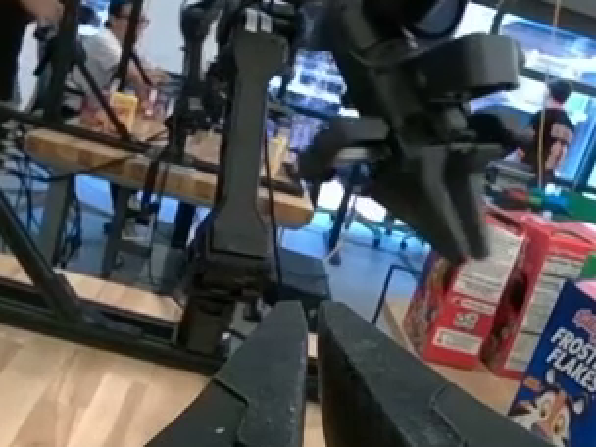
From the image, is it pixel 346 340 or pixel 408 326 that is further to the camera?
pixel 408 326

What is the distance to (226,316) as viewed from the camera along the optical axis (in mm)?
676

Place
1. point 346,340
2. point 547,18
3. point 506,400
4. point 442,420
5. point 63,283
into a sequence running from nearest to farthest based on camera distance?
point 442,420 → point 346,340 → point 506,400 → point 63,283 → point 547,18

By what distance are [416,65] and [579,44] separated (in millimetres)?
4656

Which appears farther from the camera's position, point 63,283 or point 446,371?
point 63,283

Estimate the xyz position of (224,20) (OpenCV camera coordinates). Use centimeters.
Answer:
(-8.2, -22.2, 69.6)

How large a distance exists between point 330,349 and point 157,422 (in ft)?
1.72

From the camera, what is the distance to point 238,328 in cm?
71.7

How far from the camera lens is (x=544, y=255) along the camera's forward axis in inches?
19.22

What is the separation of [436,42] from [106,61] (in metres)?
2.03

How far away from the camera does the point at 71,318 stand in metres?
0.66

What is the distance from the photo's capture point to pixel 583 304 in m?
0.31

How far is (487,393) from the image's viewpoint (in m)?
0.47

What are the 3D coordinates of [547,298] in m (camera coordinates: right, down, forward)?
(0.190, 0.058, 0.497)

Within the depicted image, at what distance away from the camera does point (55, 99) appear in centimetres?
180.8

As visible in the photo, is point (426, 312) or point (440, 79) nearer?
point (440, 79)

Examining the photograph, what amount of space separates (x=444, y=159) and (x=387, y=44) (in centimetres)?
9.2

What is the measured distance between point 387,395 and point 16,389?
56.2 centimetres

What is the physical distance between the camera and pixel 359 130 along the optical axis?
1.225 feet

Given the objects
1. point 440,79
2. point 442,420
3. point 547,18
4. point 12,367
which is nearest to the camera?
point 442,420

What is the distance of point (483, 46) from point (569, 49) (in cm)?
463.2

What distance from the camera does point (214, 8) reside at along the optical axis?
0.72 meters

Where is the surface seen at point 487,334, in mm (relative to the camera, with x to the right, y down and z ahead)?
(146, 86, 501)
